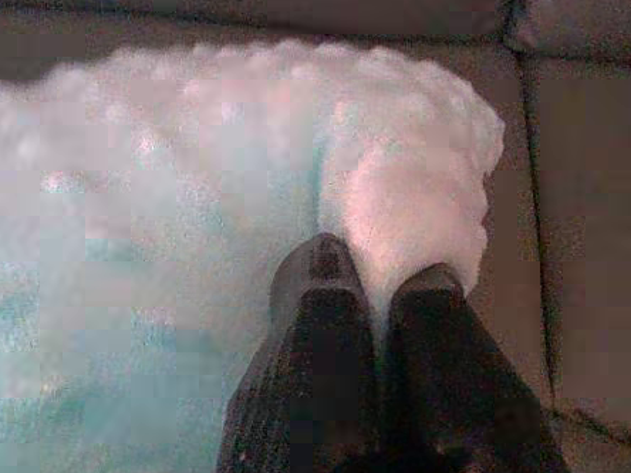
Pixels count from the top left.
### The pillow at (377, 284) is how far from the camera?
About 8.1 cm

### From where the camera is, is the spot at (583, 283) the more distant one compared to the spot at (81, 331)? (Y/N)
Y

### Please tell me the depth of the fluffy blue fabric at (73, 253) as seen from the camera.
About 9.8 cm

